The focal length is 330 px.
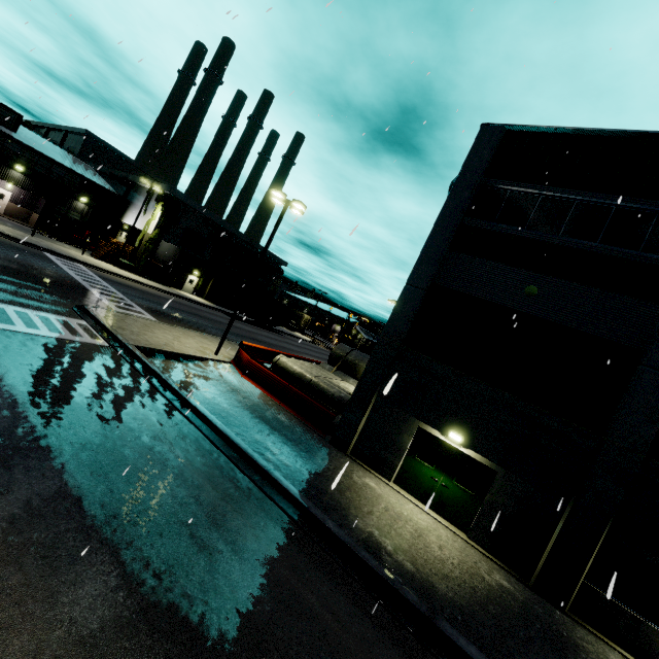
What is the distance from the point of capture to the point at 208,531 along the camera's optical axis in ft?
21.4

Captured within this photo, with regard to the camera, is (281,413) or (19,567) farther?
(281,413)

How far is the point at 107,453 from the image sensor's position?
736 centimetres

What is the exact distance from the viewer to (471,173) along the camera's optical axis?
13766mm

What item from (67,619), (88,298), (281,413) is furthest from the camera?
(88,298)

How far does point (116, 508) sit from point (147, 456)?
1900 millimetres

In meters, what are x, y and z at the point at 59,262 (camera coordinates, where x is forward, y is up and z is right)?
(25.67, 5.25, -21.06)

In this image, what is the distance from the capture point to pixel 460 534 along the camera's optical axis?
11.3 meters

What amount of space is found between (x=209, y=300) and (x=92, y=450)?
136ft

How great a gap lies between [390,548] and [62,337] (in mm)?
13417

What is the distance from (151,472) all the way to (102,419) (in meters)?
2.30

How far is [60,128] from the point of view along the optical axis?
57.9 meters

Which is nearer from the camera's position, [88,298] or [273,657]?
[273,657]

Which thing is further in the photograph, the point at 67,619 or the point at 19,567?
the point at 19,567

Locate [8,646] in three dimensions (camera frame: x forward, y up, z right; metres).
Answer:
(3.65, -3.51, -3.55)

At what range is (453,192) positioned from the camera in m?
14.0

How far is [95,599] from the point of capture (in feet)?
14.7

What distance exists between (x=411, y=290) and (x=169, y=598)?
39.8 feet

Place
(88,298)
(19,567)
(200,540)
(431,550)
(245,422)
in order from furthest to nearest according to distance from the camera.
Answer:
(88,298) > (245,422) > (431,550) > (200,540) > (19,567)

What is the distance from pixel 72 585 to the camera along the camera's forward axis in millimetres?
4516

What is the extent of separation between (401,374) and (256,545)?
8.52 m

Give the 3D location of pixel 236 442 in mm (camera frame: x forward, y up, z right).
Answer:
(10000, -3422, -2828)

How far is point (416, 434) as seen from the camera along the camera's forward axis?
510 inches
